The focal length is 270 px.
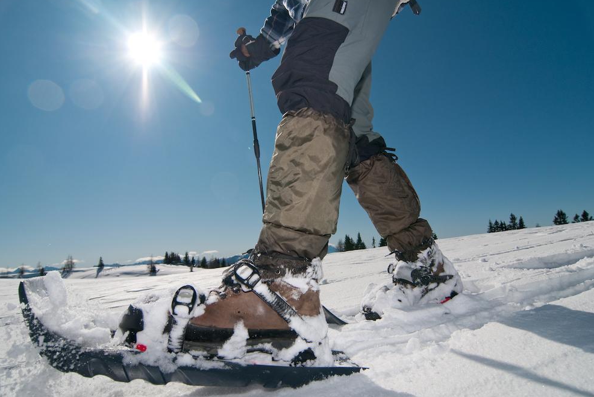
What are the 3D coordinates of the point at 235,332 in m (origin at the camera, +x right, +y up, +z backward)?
(-0.16, -0.34, -0.69)

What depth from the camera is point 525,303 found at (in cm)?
105

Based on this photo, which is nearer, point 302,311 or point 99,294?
point 302,311

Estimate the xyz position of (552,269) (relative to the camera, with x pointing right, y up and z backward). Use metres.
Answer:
(1.48, -0.41, -1.55)

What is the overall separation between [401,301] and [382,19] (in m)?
1.17

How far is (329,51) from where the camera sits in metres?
0.84

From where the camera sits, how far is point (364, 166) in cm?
143

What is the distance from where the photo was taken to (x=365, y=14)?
2.94ft

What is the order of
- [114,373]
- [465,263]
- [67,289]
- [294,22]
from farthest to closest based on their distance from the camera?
[465,263] > [294,22] > [67,289] > [114,373]

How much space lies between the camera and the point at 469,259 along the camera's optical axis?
8.58ft

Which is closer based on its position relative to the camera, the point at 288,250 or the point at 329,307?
the point at 288,250

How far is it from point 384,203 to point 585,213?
49957mm

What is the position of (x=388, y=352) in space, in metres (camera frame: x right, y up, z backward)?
(0.27, -0.45, -0.79)

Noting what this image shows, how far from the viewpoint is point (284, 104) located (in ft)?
2.80

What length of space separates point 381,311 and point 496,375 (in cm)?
64

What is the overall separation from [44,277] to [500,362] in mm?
1156

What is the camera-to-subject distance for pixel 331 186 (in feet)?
2.62

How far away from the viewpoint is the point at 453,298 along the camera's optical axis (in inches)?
47.2

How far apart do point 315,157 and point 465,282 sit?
126 cm

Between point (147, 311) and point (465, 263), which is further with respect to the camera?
point (465, 263)

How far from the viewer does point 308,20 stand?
87cm

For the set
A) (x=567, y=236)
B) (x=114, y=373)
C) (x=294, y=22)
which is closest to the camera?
(x=114, y=373)

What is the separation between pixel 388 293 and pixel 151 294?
1024 millimetres
